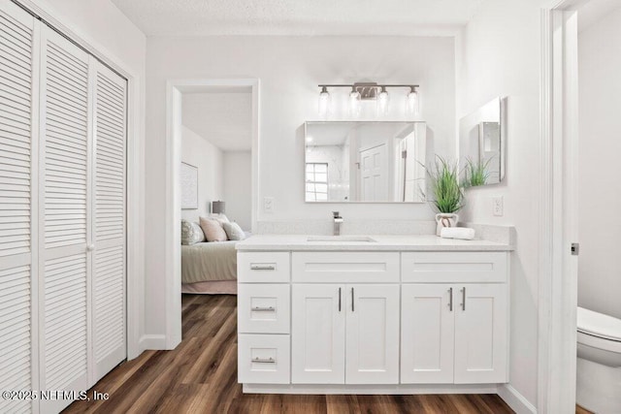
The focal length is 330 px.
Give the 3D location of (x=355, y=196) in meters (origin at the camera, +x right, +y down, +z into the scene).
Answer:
(0.34, -0.08, 2.51)

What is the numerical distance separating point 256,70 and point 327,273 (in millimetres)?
1645

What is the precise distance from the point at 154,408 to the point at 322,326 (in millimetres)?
1002

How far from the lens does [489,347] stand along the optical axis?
1.85 metres

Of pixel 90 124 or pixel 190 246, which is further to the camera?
pixel 190 246

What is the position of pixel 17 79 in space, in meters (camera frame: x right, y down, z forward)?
(-1.31, -0.57, 1.47)

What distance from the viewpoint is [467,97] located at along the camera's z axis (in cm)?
237

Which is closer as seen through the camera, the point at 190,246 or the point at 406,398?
the point at 406,398

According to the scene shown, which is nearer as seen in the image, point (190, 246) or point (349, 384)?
point (349, 384)

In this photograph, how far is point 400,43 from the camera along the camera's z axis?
2.53m

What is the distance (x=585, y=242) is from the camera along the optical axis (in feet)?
7.91

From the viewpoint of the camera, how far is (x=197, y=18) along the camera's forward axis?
7.62ft

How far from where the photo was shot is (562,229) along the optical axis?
1.56 m

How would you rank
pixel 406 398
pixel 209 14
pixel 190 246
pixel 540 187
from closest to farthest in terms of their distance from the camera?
pixel 540 187 → pixel 406 398 → pixel 209 14 → pixel 190 246

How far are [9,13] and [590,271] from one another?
146 inches

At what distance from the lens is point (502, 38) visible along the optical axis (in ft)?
6.36

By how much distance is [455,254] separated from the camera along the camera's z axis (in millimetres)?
1850

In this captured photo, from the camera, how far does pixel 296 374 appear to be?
6.11 ft

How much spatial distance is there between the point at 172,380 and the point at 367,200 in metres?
1.78

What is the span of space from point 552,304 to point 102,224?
8.34ft

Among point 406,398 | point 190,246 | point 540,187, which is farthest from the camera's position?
point 190,246

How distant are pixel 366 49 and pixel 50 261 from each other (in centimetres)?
244

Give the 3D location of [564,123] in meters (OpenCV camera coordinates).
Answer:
(1.20, -0.39, 1.56)
